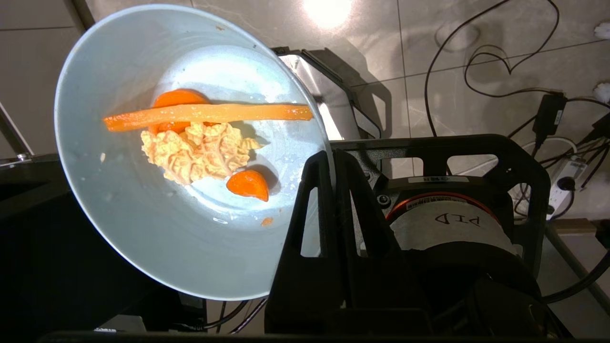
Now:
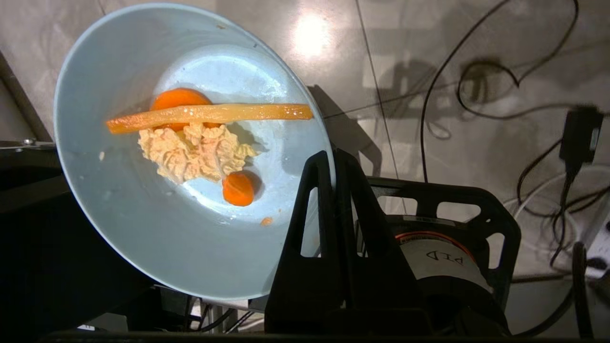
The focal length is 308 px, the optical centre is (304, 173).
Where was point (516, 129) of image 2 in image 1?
[504, 105]
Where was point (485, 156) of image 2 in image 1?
[478, 125]
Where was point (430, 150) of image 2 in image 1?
[437, 116]
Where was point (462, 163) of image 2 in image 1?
[460, 128]
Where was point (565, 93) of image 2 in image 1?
[544, 80]
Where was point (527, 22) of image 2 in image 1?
[523, 23]
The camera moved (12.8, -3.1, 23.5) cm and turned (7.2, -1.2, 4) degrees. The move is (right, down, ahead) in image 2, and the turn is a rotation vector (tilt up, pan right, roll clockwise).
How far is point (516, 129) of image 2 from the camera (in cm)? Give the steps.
Match in image 1: (504, 105)
Lens distortion: small
Corrected for the turn = (504, 105) rotated by (-7.2, 1.2, -4) degrees = (505, 130)
Parallax in x = 505 - 516 = -11 px
Pixels from centre = 505 - 304 = 201 px
Depth = (focal length * move right - pixels from centre * move ahead) / parallax = (308 * 12.8 - 201 * 23.5) / (-11) = (3942.4 - 4723.5) / (-11) = -781.1 / (-11) = 71.0 cm
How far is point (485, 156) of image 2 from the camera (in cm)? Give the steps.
Match in image 1: (478, 125)
Lens distortion: small
Corrected for the turn = (478, 125) rotated by (-7.2, 1.2, -4) degrees = (482, 152)
Parallax in y = 152 - 156 = -4 px, too small to triangulate
Estimated depth ≈ 73.9 cm
